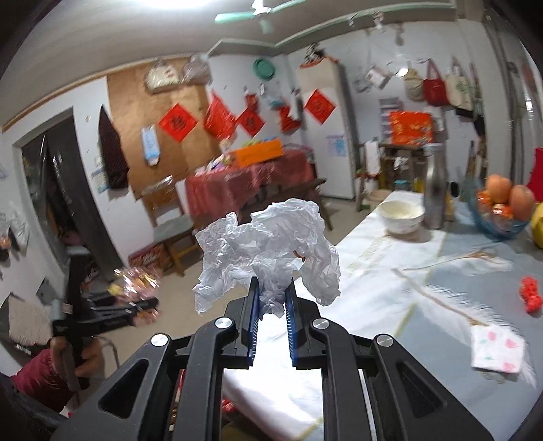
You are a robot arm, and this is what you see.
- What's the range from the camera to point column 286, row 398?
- ~0.19 m
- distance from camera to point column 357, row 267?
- ~0.38 m
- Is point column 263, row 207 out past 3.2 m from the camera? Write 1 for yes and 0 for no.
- 0
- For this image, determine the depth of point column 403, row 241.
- ~0.42 m
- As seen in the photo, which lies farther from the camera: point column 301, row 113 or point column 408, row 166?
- Point column 301, row 113
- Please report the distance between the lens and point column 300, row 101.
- ~2.40 m
